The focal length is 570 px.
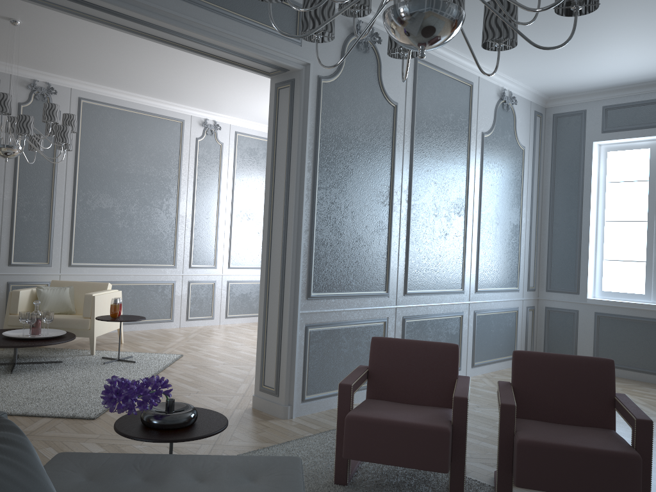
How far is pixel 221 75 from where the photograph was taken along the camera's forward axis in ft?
18.5

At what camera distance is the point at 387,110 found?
4.15 m

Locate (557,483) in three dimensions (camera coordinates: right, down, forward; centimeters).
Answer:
(87, 95, 217)

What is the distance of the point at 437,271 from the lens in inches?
183

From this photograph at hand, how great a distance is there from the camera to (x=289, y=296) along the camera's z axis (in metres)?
3.55

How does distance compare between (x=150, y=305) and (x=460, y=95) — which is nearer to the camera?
(x=460, y=95)

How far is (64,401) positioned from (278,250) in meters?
1.67

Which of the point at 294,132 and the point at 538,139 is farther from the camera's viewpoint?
the point at 538,139

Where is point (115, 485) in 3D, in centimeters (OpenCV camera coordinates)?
(-60, 71, 161)

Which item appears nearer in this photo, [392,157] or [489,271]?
[392,157]

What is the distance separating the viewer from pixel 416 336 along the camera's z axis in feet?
14.6

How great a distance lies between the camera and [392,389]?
2.85 meters

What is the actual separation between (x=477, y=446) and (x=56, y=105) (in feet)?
12.4

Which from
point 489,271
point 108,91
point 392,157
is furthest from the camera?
point 108,91

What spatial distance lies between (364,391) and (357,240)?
1.08m

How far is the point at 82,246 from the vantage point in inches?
245

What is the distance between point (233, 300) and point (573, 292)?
4.22 meters

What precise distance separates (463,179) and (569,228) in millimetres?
1580

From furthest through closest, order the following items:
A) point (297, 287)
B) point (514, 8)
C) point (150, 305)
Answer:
point (150, 305), point (297, 287), point (514, 8)

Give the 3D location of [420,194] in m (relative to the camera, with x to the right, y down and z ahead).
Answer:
(0.73, -0.33, 4.46)

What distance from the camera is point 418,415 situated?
2501 mm

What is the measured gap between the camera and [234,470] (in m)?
1.77

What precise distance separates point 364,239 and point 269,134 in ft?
3.21
